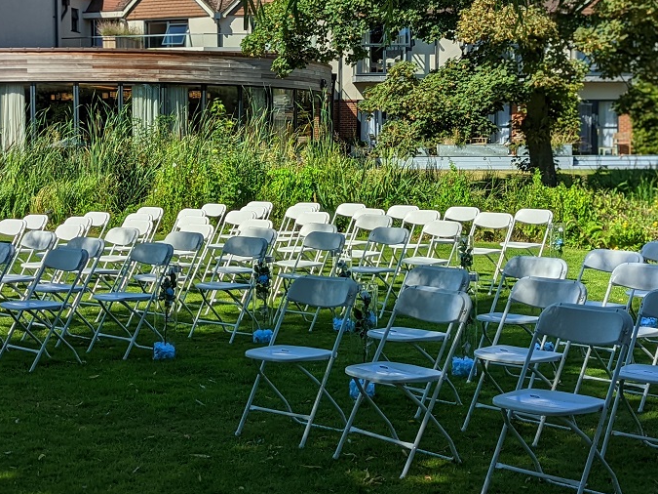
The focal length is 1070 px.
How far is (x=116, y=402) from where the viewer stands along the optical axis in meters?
6.62

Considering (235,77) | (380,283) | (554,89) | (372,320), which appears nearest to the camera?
(372,320)

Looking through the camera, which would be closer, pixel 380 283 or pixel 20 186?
pixel 380 283

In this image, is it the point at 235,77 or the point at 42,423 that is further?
the point at 235,77

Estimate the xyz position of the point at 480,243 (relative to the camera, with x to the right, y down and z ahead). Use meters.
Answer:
(2.04, -0.05, 14.68)

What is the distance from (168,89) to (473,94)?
10.2 metres

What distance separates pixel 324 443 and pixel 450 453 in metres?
0.67

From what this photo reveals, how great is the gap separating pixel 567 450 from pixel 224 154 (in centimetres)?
1124

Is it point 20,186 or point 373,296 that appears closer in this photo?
point 373,296

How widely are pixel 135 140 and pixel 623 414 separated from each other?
1254 centimetres

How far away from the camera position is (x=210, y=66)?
946 inches

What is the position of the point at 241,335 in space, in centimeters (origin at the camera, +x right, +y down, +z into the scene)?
(-73, 74, 896)

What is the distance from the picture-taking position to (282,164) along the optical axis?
16263 mm

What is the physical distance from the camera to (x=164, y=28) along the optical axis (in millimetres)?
32939

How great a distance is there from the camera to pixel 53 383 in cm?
714

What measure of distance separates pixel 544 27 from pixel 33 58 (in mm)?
13069

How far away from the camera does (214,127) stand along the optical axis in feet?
59.8

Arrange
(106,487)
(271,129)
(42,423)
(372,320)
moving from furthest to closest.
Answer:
(271,129)
(372,320)
(42,423)
(106,487)

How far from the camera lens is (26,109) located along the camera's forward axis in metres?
23.9

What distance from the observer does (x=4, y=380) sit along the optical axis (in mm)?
7229

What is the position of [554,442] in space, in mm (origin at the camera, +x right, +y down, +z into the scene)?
(1202, 1044, 5827)

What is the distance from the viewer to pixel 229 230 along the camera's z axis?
1370 cm

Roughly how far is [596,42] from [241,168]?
5390 millimetres
